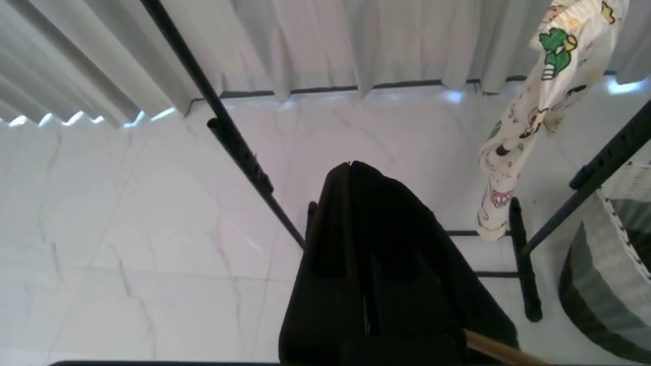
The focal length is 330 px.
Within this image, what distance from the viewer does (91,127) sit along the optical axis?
5.764ft

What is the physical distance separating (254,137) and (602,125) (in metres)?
1.421

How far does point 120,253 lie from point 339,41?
126.2 cm

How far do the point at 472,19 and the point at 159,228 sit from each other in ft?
4.805

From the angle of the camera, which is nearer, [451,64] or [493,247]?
[493,247]

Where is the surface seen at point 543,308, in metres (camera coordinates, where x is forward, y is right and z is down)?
(1.016, 0.680, 0.382)

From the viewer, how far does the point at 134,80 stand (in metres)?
1.533

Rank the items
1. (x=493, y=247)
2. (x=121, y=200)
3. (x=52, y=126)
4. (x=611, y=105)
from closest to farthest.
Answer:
(x=493, y=247) < (x=611, y=105) < (x=121, y=200) < (x=52, y=126)

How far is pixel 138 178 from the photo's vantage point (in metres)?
1.540

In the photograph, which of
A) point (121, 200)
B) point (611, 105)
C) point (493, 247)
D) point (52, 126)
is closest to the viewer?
point (493, 247)

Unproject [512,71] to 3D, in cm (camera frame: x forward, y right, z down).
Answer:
(135.5, 77.7, -47.1)

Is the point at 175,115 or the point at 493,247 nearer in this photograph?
the point at 493,247

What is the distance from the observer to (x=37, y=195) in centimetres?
159.6

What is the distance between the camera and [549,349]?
96.7 centimetres

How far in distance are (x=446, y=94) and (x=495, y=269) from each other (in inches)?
30.84

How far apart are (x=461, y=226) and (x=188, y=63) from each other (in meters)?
1.030

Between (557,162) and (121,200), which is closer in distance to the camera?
(557,162)

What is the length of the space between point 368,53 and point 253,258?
95.3 centimetres

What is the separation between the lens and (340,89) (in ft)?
5.180

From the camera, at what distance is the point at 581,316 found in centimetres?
91.2

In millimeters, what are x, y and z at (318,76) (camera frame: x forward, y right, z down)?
(1544, -24, -509)

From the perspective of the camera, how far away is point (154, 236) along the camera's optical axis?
137.6 cm

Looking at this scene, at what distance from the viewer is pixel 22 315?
1.297 meters
